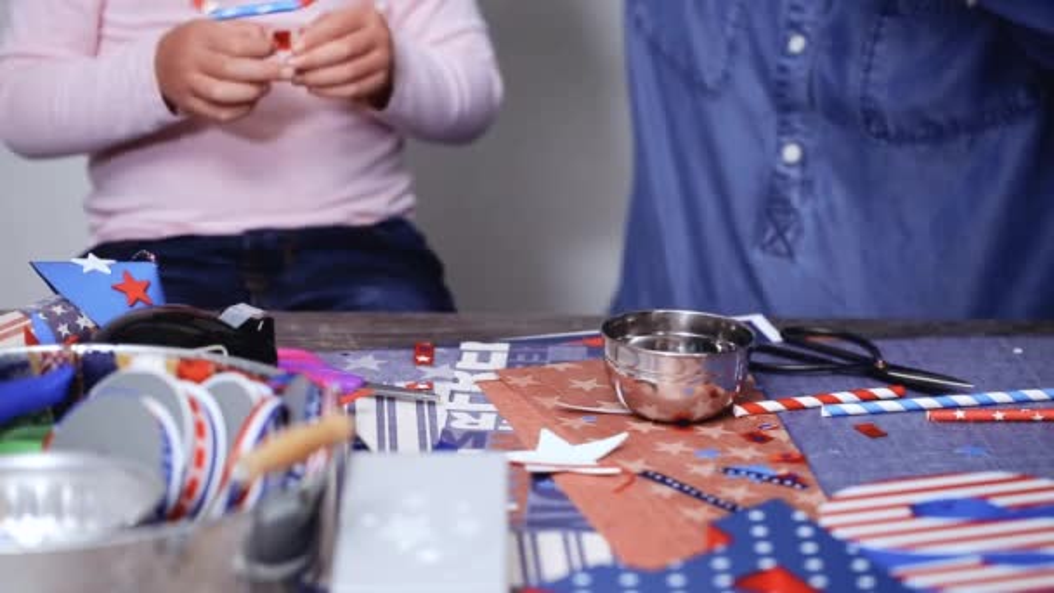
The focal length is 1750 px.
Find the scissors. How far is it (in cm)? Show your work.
Position in the image: (845, 359)
Opposite edges: (756, 345), (973, 385)
Apparent size = sqrt((973 - 756)^2 + (385 - 345)^2) = 221 px
Physical size: about 16.3 cm
Depth = focal length * physical size / apparent size = 1750 * 16.3 / 221 = 129.1 cm
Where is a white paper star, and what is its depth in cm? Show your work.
Position in the image: (566, 451)
Opposite edges: (508, 456), (624, 441)
Apparent size = sqrt((624 - 508)^2 + (456 - 441)^2) = 117 px
Physical size: about 7.4 cm
Depth = focal length * physical size / apparent size = 1750 * 7.4 / 117 = 110.7 cm
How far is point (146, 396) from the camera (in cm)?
96.4
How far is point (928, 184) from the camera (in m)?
1.773
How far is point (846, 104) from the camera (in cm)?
176.4
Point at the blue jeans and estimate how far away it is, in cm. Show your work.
Position in the image: (299, 267)
Opposite edges: (91, 250), (441, 274)
Apparent size = sqrt((441 - 91)^2 + (274 - 250)^2) = 351 px
Physical size: about 31.5 cm
Depth = focal length * physical size / apparent size = 1750 * 31.5 / 351 = 157.1 cm
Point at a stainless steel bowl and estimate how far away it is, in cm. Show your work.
Position in the image: (676, 363)
Opposite edges: (605, 358), (746, 366)
Apparent size = sqrt((746 - 605)^2 + (366 - 358)^2) = 141 px
Physical size: about 9.3 cm
Depth = focal length * physical size / apparent size = 1750 * 9.3 / 141 = 115.4 cm
